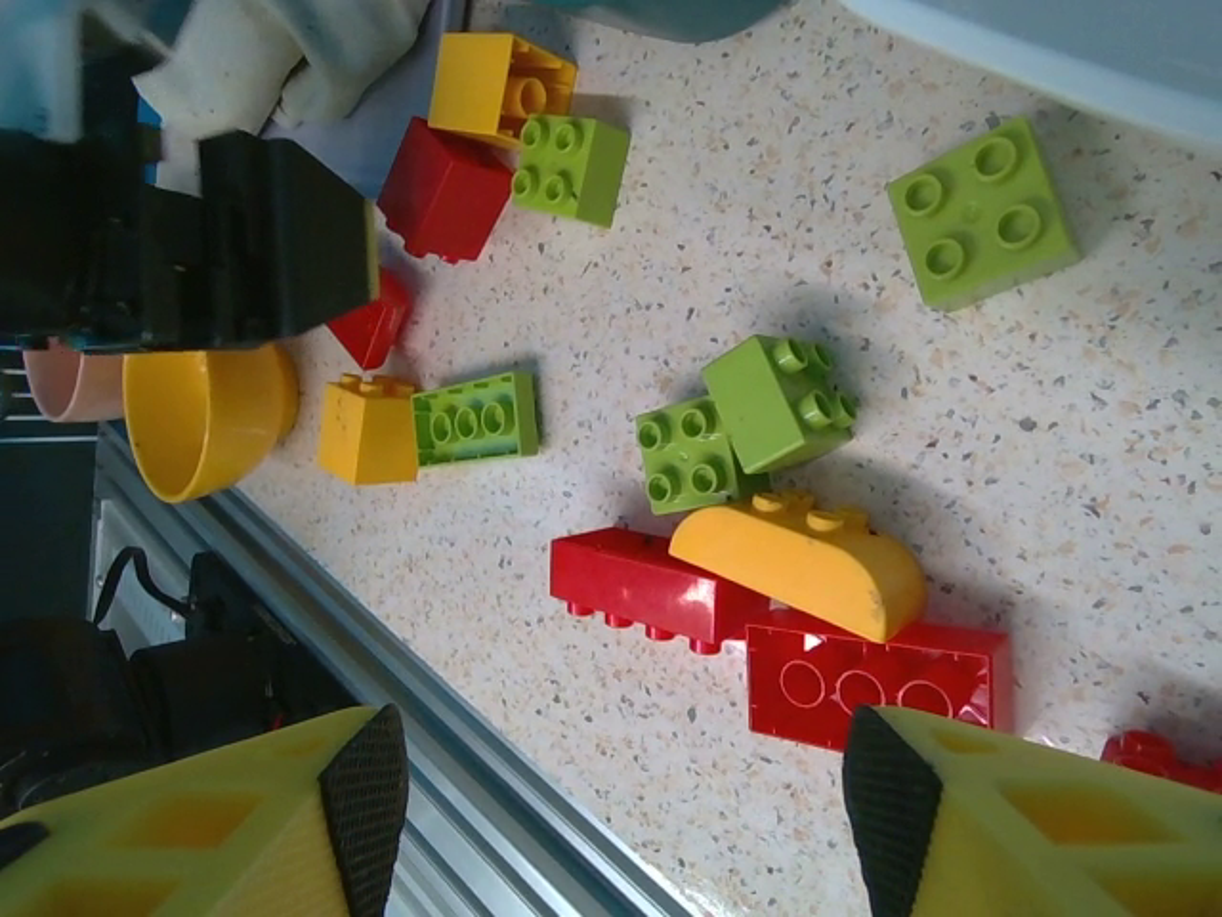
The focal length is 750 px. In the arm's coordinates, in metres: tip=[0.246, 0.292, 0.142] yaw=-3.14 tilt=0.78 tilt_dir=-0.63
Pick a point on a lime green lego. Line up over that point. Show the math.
Lime green lego: pixel (978, 211)
Spot straight below the gripper: (920, 592)
Offset right in the picture ~ 0.014 m
Offset up in the picture ~ 0.089 m
Picture right, in the arm's axes = (cos(yaw), sin(yaw)) = (cos(-3.14), sin(-3.14)) = (-1.000, -0.002)
Picture up, in the arm's axes = (-sin(yaw), cos(yaw)) = (0.002, -1.000)
Move = offset right * picture right + offset up * picture up = 0.014 * (-1.000, -0.002) + 0.089 * (0.002, -1.000) = (-0.014, -0.089) m
New position = tip + move = (0.246, 0.292) + (-0.014, -0.089) = (0.232, 0.203) m
Distance to move = sqrt((-0.014)**2 + (-0.089)**2) = 0.090 m
Lined up to begin with (within 0.02 m)? 0.090 >= 0.02, so no
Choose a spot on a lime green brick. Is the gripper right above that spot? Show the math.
Lime green brick: pixel (783, 409)
Spot straight below the gripper: (920, 592)
Offset right in the picture ~ -0.029 m
Offset up in the picture ~ 0.045 m
Picture right, in the arm's axes = (cos(yaw), sin(yaw)) = (cos(-3.14), sin(-3.14)) = (-1.000, -0.002)
Picture up, in the arm's axes = (-sin(yaw), cos(yaw)) = (0.002, -1.000)
Move = offset right * picture right + offset up * picture up = -0.029 * (-1.000, -0.002) + 0.045 * (0.002, -1.000) = (0.029, -0.045) m
New position = tip + move = (0.246, 0.292) + (0.029, -0.045) = (0.275, 0.247) m
Distance to move = sqrt(0.029**2 + (-0.045)**2) = 0.054 m
Lined up (within 0.02 m)? 0.054 >= 0.02, so no
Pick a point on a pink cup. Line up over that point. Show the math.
Pink cup: pixel (96, 392)
Spot straight below the gripper: (920, 592)
Offset right in the picture ~ -0.420 m
Offset up in the picture ~ 0.069 m
Picture right, in the arm's axes = (cos(yaw), sin(yaw)) = (cos(-3.14), sin(-3.14)) = (-1.000, -0.002)
Picture up, in the arm's axes = (-sin(yaw), cos(yaw)) = (0.002, -1.000)
Move = offset right * picture right + offset up * picture up = -0.420 * (-1.000, -0.002) + 0.069 * (0.002, -1.000) = (0.420, -0.068) m
New position = tip + move = (0.246, 0.292) + (0.420, -0.068) = (0.666, 0.224) m
Distance to move = sqrt(0.420**2 + (-0.068)**2) = 0.425 m
Lined up to begin with (within 0.02 m)? 0.425 >= 0.02, so no
